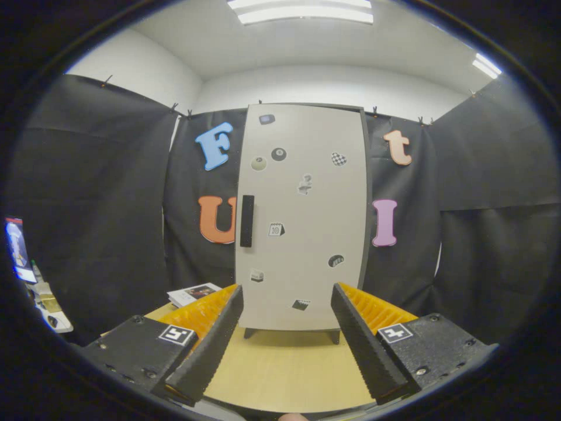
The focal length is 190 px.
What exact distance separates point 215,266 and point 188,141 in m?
0.990

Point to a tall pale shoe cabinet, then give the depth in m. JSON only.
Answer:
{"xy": [305, 234], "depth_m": 0.403}

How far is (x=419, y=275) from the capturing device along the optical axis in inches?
35.80

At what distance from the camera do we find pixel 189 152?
1141mm

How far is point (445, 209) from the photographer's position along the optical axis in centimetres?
86.0

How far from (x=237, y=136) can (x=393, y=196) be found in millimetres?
1035

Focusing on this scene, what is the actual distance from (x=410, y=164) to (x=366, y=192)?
88.8cm

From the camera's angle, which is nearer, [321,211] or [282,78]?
[321,211]

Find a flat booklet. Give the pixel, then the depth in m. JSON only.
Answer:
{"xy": [194, 293], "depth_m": 0.669}

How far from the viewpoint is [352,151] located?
0.416m

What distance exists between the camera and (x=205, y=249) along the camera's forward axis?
3.578 feet

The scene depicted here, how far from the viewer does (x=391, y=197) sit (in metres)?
0.985

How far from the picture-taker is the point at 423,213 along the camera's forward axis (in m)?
0.941

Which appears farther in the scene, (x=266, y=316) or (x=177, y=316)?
(x=266, y=316)

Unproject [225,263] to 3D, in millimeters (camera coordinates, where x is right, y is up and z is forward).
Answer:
(-332, -365, 1088)

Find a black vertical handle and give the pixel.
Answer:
(247, 221)

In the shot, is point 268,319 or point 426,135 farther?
point 426,135

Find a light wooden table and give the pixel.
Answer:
(281, 362)

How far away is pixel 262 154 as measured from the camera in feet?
1.362

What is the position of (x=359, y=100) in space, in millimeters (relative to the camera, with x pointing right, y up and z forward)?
(572, 928, 1088)

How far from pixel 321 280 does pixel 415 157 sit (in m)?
1.126
